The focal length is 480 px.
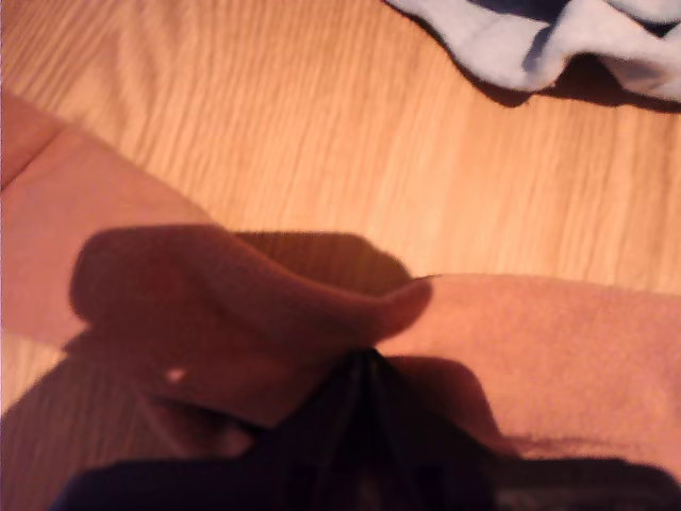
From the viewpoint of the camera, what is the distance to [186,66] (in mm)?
164

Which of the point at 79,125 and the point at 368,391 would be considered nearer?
the point at 368,391

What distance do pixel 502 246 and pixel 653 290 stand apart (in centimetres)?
4.2

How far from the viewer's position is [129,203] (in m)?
0.144

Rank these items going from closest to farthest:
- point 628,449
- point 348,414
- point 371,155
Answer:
1. point 348,414
2. point 628,449
3. point 371,155

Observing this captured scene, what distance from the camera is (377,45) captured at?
160 mm

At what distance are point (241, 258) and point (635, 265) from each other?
0.110 metres

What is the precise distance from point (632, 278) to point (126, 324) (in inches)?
5.56

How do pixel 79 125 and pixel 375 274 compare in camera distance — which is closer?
pixel 375 274

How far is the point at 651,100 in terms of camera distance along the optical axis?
0.148 meters

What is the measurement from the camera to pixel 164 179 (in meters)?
0.154

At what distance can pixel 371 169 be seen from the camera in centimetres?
14.9

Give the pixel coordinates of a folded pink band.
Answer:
(256, 320)

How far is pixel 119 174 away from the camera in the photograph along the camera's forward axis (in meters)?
0.149

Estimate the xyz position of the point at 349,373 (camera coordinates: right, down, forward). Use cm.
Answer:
(0.0, 2.7, 11.5)

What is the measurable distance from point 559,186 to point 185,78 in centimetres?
12.5

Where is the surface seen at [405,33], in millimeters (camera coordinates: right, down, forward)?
(19, -75, 160)

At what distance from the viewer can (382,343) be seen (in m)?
0.133
